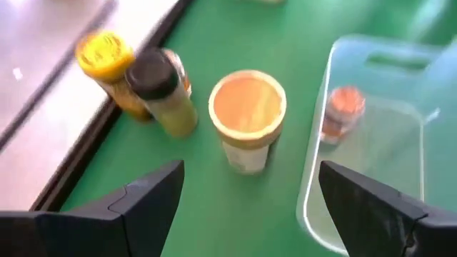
Asked which side of the yellow-lidded jar at column 105, row 56 the tan-lidded jar at column 248, row 102 is on, which answer would be the truth, left or right? Answer in JSON.
Answer:
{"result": "right"}
Told to pick the object farther right in the photo, which should the robot choose: the black-lidded jar at column 153, row 78 or the tan-lidded jar at column 248, row 102? Answer in JSON.
Answer:
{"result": "the tan-lidded jar"}
For a loop over y counting down from height-1 in top-left-origin pixel coordinates, which is reached first, the tan-lidded jar at column 248, row 102 or the yellow-lidded jar at column 105, row 56? Answer in JSON.
Answer:
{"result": "the tan-lidded jar"}
In a horizontally flipped, selfie-style version of this photo, is the yellow-lidded jar at column 105, row 56 on the left or right? Answer in JSON.
Answer:
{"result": "right"}
